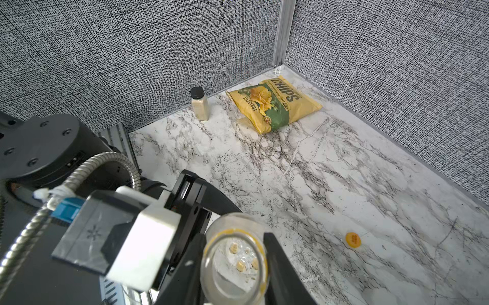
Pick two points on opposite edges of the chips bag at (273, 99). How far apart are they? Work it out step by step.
Real span ≈ 16.4 cm
Opposite edges: (267, 79), (283, 126)
Span in the image = √((283 - 267)² + (126 - 79)²) = 50 px
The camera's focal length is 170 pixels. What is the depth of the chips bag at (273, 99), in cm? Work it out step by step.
Depth = focal length · real span / span in the image = 170 · 16.4 / 50 = 55.8 cm
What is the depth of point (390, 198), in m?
0.444
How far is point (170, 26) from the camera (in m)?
0.522
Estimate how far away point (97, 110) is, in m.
0.556
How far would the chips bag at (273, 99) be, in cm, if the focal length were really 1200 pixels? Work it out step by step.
Depth = focal length · real span / span in the image = 1200 · 16.4 / 50 = 393.6 cm
